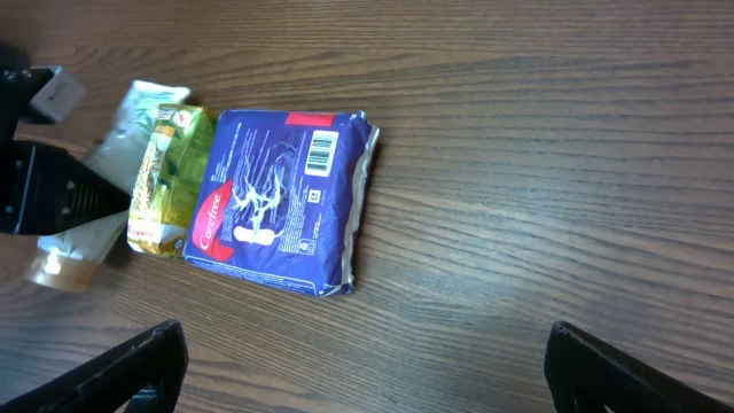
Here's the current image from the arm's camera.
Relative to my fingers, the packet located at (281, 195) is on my left.
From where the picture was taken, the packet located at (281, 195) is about ten inches away.
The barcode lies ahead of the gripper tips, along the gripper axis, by seven inches.
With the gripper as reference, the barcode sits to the left.
